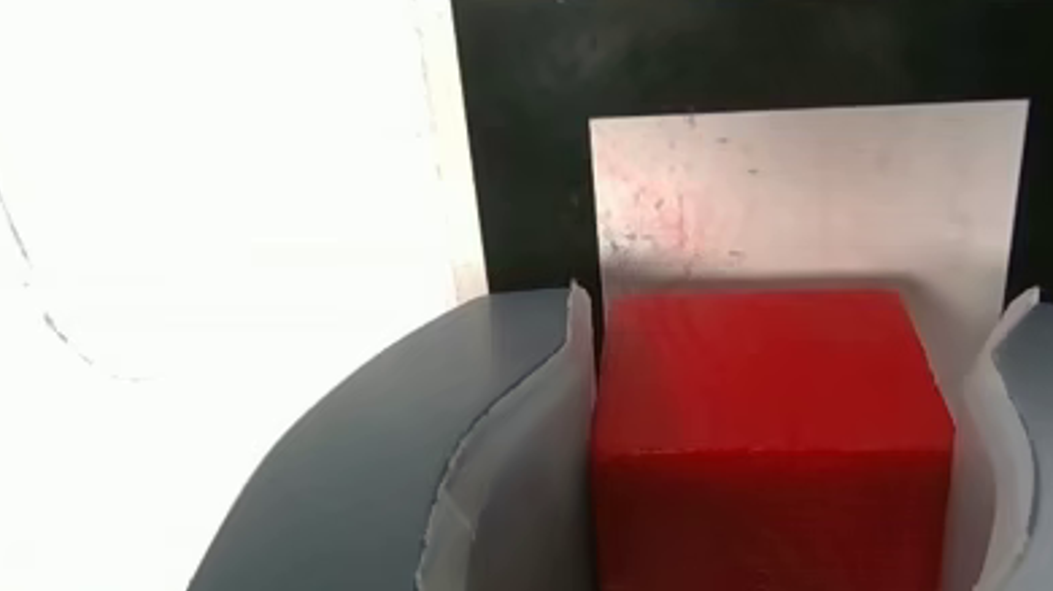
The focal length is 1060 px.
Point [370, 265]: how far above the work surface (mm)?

~0 mm

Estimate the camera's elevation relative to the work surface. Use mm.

~151 mm

